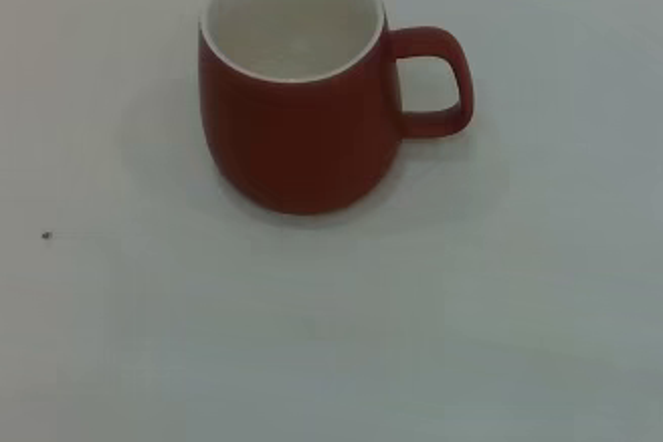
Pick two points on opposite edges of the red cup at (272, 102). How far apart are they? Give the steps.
True size ≈ 9.8 cm
Edge pixels: (209, 146), (387, 25)
Apparent size = √((387 - 209)² + (146 - 25)²) = 215 px
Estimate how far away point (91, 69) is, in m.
0.604
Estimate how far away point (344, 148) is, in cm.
53.7
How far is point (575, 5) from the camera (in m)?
0.626
